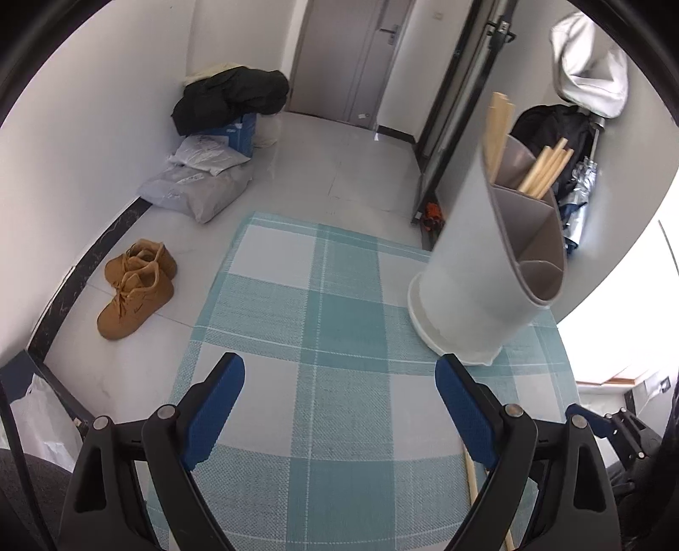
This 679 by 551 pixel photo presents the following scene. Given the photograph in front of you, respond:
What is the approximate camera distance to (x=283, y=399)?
16.5cm

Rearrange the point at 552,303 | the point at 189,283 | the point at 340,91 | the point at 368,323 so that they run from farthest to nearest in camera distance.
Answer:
1. the point at 340,91
2. the point at 189,283
3. the point at 368,323
4. the point at 552,303

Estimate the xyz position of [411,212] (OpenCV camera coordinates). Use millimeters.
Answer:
(358, -375, 1207)

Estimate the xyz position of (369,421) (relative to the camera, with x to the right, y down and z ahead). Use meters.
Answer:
(0.022, 0.094, 0.169)

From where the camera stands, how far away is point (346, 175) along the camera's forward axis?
4.306 feet

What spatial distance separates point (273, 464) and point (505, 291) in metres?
0.183

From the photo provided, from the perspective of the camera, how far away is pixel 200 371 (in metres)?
0.159

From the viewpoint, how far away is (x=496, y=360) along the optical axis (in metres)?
0.227

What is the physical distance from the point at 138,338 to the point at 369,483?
2.201ft

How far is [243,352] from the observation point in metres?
0.178

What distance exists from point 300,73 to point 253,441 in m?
2.555

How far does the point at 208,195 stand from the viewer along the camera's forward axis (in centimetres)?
78.8

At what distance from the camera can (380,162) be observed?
1.561m

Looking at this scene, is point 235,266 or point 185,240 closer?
point 235,266

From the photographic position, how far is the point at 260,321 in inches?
7.82

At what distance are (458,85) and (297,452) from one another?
2.010 meters

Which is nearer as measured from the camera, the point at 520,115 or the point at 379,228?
the point at 520,115

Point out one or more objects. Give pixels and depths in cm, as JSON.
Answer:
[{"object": "holder", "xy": [480, 271], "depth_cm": 15.0}]
